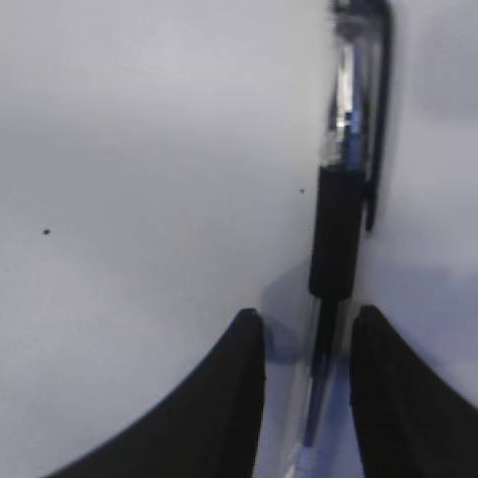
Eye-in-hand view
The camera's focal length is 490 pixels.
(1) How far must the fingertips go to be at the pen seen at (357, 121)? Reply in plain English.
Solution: Straight-line range from the fingertips to the pen seen at (357, 121): 0.050 m.
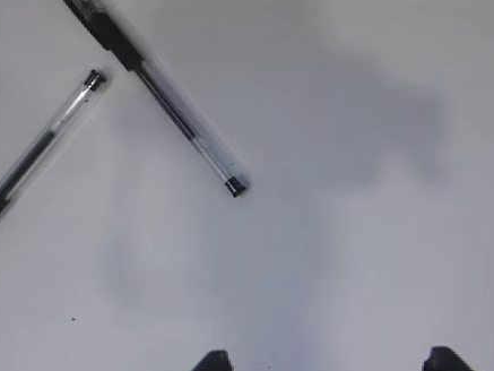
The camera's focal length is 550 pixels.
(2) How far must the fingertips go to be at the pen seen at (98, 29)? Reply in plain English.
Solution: Straight-line range from the fingertips to the pen seen at (98, 29): 0.237 m.
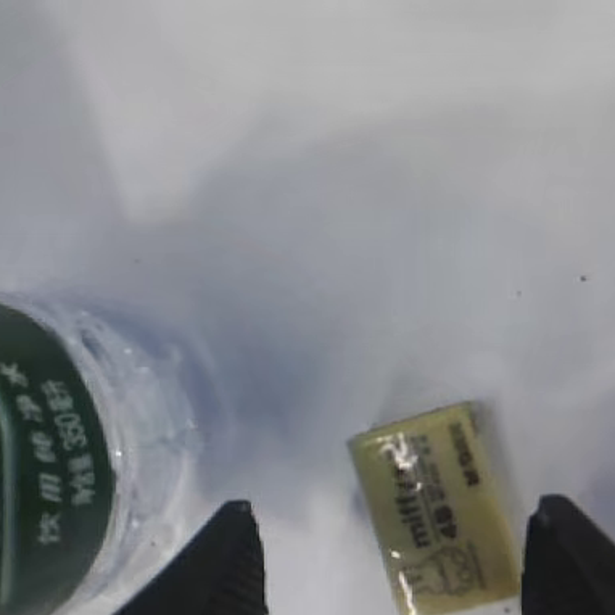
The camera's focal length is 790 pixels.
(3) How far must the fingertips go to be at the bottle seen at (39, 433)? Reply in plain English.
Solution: Straight-line range from the fingertips to the bottle seen at (39, 433): 0.052 m.
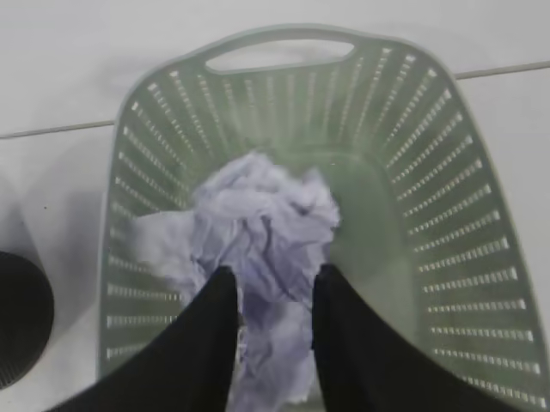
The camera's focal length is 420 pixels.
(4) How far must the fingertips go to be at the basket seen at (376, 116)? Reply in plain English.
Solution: Straight-line range from the fingertips to the basket seen at (376, 116): 0.138 m.
